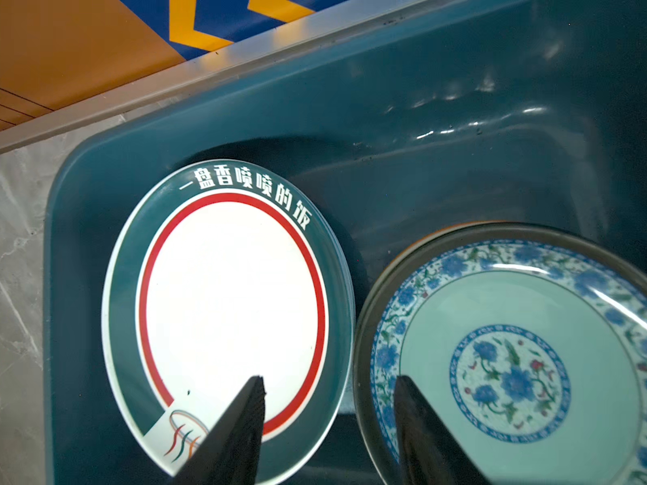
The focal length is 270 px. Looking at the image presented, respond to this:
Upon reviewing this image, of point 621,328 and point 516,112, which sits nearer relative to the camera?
point 621,328

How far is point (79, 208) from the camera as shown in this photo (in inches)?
7.55

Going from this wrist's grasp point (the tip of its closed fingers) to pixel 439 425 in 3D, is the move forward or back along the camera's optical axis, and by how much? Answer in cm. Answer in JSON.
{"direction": "back", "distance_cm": 2.5}

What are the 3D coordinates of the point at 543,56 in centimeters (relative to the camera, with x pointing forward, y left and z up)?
(12.3, -10.3, 8.1)

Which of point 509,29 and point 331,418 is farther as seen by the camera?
point 331,418

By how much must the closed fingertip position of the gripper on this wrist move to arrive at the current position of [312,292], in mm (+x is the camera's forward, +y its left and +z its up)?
(65, 8, 21)

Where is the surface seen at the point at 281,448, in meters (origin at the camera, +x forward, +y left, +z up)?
(0.157, 0.024, -0.109)

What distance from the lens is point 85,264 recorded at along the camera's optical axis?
19.7cm

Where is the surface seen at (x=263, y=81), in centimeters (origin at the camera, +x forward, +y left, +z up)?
(13.6, 3.0, 7.6)

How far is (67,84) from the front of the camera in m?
0.295

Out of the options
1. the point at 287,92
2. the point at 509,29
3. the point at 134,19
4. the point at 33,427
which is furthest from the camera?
the point at 33,427

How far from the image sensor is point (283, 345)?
0.566 ft

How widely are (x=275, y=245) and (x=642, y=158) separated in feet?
0.636

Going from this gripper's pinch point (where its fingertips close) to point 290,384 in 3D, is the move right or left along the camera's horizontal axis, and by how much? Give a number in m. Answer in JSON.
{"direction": "left", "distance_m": 0.020}

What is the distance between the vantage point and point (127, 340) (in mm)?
198

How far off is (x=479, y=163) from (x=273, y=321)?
0.158 metres

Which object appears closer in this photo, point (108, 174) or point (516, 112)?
point (516, 112)

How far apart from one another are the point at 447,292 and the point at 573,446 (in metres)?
0.085

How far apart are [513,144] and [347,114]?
0.328 ft

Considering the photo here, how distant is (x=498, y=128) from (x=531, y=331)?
10.8 centimetres

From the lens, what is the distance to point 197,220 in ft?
0.621

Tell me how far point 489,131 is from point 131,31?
301 millimetres

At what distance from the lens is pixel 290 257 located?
0.558 feet

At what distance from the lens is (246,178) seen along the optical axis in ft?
0.552

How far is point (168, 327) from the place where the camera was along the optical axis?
0.203 meters

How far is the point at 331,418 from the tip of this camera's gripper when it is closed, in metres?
0.062

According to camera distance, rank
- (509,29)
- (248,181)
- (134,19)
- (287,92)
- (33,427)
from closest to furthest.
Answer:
(509,29), (287,92), (248,181), (134,19), (33,427)
